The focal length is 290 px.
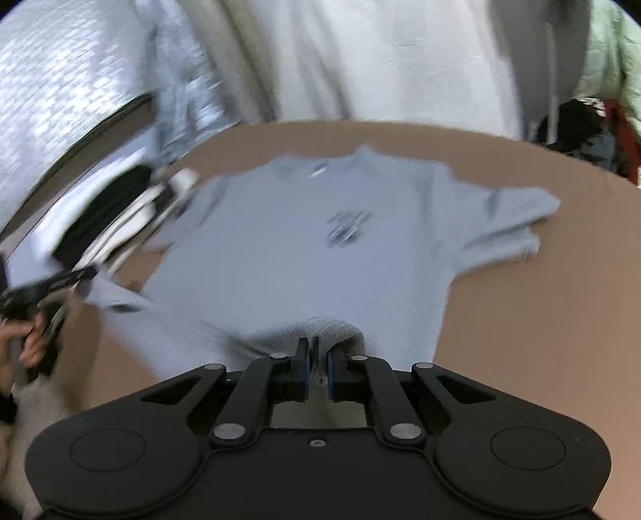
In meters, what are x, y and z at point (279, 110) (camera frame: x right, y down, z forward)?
(-0.160, -0.661, 1.020)

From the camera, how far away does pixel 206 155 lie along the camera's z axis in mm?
900

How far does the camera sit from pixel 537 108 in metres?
0.627

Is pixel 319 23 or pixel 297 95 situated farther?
pixel 297 95

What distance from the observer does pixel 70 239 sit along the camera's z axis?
0.466 metres

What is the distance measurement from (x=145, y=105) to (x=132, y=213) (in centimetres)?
89.1

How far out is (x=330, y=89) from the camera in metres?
0.822

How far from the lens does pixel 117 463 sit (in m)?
0.039

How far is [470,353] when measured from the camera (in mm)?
247

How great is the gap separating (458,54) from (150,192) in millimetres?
839

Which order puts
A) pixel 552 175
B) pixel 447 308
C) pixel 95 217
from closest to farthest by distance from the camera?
pixel 447 308 < pixel 552 175 < pixel 95 217

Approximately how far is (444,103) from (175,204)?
2.461 ft

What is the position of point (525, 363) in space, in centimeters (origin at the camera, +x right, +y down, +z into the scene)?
(19.1, 7.8, 22.1)

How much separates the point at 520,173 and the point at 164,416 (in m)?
0.524

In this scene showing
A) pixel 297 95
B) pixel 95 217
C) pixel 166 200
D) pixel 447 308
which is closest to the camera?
pixel 447 308

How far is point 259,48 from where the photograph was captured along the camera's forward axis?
1.111 metres

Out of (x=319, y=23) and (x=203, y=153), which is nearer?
(x=319, y=23)

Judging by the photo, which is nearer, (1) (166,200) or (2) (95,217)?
(2) (95,217)

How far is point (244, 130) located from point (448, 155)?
773mm

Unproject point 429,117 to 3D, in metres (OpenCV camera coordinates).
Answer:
(0.308, -0.459, 0.707)

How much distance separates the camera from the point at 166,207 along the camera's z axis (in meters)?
0.617

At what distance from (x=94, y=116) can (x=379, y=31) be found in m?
1.041

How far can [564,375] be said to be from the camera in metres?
0.196
